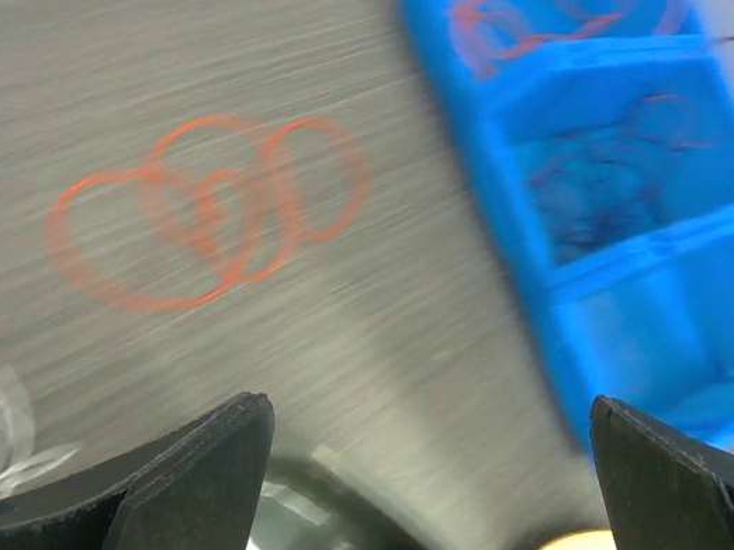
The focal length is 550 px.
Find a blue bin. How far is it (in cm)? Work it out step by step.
Position in the image: (643, 238)
Edges: (564, 41), (731, 445)
Size in pixels = √((731 - 564)² + (445 - 41)²) = 437 px
Real size ≈ 31.3 cm
Depth = focal length · real size / size in pixels = 550 · 31.3 / 437 = 39.4 cm
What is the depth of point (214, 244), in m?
0.37
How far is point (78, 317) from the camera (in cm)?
32.1
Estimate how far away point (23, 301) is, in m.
0.31
